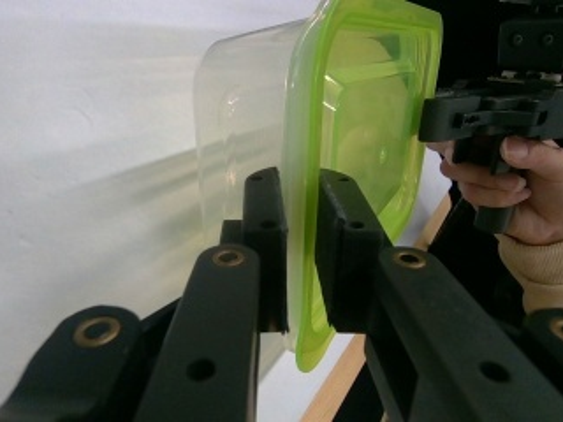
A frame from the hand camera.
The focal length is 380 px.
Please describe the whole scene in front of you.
A clear plastic container with a lime-green lid is tilted on its side between the black gripper jaws in the foreground. At the upper right, a hand with a beige cuff holds another black gripper that reaches the green edge. A white surface with soft shadows fills the left side, and a strip of wood shows at the lower right.

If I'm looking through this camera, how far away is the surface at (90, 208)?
Around 137 mm

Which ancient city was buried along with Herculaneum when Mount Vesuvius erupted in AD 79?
Pompeii

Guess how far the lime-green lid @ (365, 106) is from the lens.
Around 188 mm

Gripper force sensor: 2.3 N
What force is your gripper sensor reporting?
2.3 N

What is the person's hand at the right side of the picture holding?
It is holding the black handle of another gripper.

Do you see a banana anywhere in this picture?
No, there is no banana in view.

